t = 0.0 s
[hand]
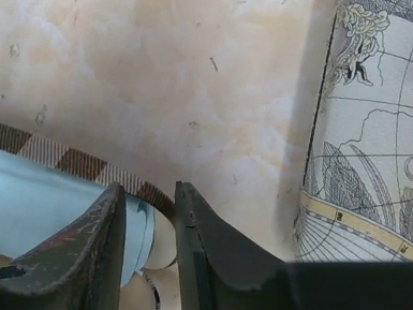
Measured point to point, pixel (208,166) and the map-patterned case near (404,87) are 8.8 centimeters apart.
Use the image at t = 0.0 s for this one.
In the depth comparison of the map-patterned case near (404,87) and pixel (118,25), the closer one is the map-patterned case near (404,87).
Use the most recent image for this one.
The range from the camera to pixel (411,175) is 15.6 centimeters.
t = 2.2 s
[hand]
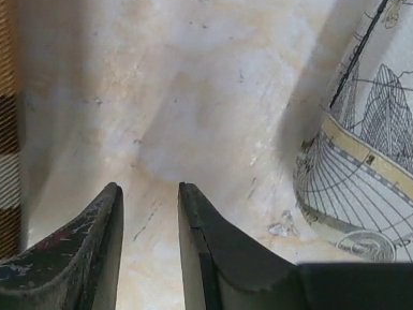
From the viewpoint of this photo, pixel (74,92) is 15.8 centimeters away.
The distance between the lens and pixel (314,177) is 13.7 centimeters.
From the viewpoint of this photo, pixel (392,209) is 13.4 centimeters away.
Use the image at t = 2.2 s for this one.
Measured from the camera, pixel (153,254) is 18.1 centimeters away.
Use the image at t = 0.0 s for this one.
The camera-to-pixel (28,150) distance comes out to 15.1 centimeters.
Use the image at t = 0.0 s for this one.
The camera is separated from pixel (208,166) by 20.0 centimeters.
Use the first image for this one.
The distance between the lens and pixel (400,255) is 15.8 centimeters.
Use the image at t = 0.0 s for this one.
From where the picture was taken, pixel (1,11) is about 21.1 centimeters away.
